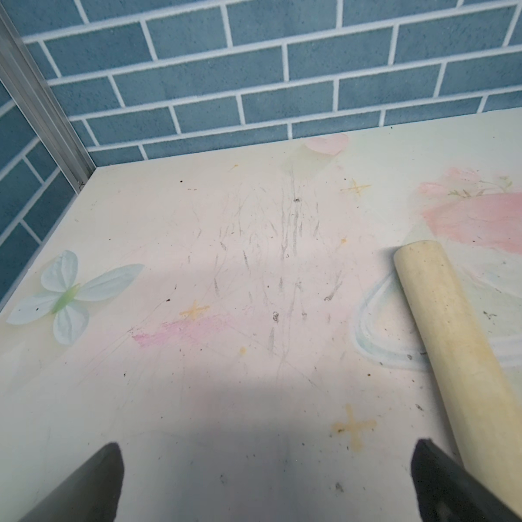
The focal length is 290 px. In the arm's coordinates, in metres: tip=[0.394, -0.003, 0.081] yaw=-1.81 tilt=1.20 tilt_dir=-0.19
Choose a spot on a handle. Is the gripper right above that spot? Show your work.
Handle: pixel (503, 455)
Spot straight below the gripper: (284, 487)
Gap right in the image ≈ 0.101 m
Gap up in the image ≈ 0.006 m
Image right, in the arm's axes = (cos(yaw), sin(yaw)) = (cos(-1.81), sin(-1.81)) = (-0.237, -0.972)
Image up, in the arm's axes = (-sin(yaw), cos(yaw)) = (0.972, -0.237)
Move = gap right × image right + gap up × image up = 0.101 × (-0.237, -0.972) + 0.006 × (0.972, -0.237) = (-0.018, -0.100) m
Goal = tip + move = (0.394, -0.003) + (-0.018, -0.100) = (0.376, -0.103) m
Length of the move = √((-0.018)² + (-0.100)²) = 0.102 m
Lined up (within 0.02 m)? 0.102 ≥ 0.02, so no
